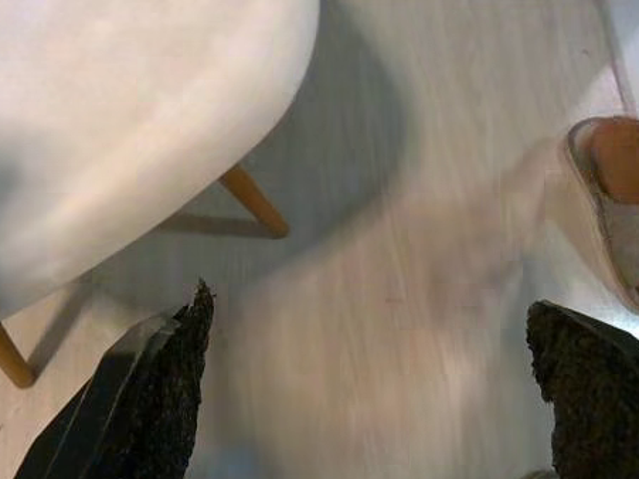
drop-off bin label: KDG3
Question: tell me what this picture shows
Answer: it's a view down at a pale wood-look floor, with a white chair at the upper left, part of a shoe at the right and dark gripper fingers at the bottom.

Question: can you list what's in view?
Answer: there's a white seat with wooden legs, a pale wood-look floor, part of a shoe and two dark gripper fingers.

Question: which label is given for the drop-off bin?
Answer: it's KDG3

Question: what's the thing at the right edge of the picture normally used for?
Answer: it looks like a shoe, which is worn to cover and protect a foot.

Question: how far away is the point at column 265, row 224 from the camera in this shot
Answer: Approximately 65.6 centimetres.

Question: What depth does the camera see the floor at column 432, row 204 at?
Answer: Approximately 73.2 centimetres.

